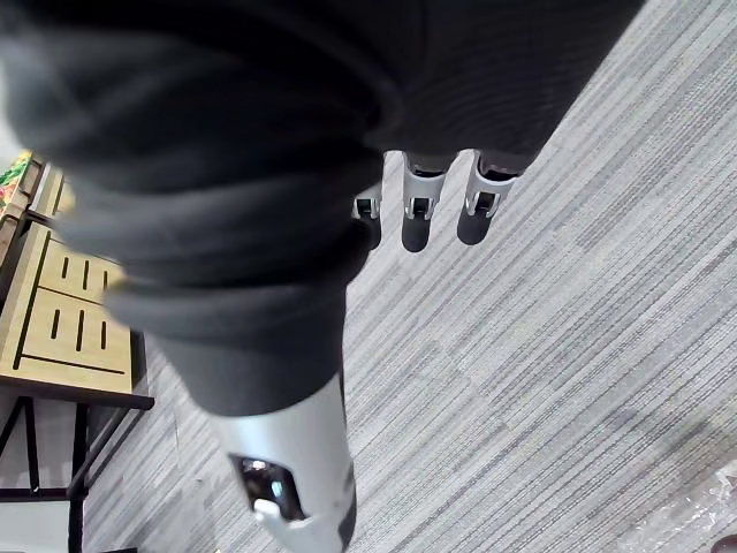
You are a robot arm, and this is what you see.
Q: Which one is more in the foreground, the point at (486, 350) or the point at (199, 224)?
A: point at (199, 224)
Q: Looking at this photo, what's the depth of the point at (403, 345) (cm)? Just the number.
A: 78.8
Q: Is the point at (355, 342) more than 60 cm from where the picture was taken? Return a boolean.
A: true
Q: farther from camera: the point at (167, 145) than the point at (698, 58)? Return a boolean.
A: false
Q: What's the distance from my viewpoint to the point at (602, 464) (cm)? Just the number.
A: 52.5
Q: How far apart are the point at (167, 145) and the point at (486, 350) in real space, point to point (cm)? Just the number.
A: 69.4
